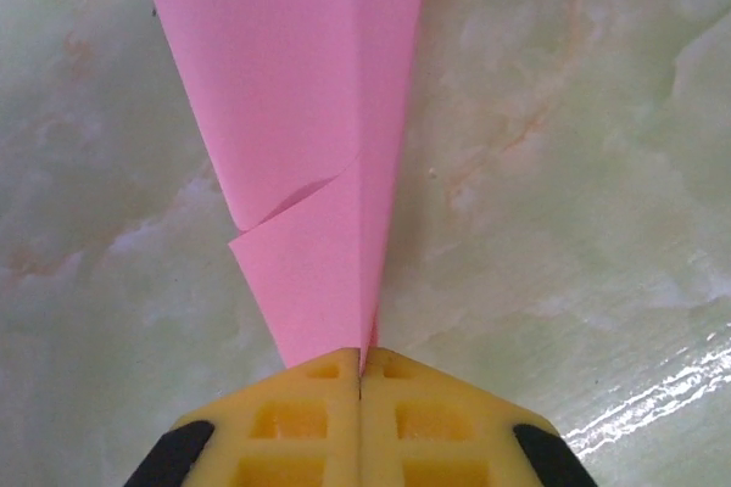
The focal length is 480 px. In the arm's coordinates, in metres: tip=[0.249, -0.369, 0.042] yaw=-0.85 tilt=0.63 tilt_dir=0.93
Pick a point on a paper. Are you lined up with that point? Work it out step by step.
Paper: pixel (289, 0)
Spot straight below the gripper: (377, 323)
Gap right in the picture ~ -0.023 m
Gap up in the picture ~ 0.084 m
Picture right, in the arm's axes = (cos(yaw), sin(yaw)) = (cos(-0.85), sin(-0.85)) = (0.660, -0.751)
Picture up, in the arm's axes = (-sin(yaw), cos(yaw)) = (0.751, 0.660)
Move = gap right * picture right + gap up * picture up = -0.023 * (0.660, -0.751) + 0.084 * (0.751, 0.660) = (0.048, 0.073) m
Target = tip + move = (0.249, -0.369) + (0.048, 0.073) = (0.297, -0.296) m
Length of the move = sqrt(0.048**2 + 0.073**2) = 0.087 m
Lined up (within 0.02 m)? 0.087 >= 0.02, so no
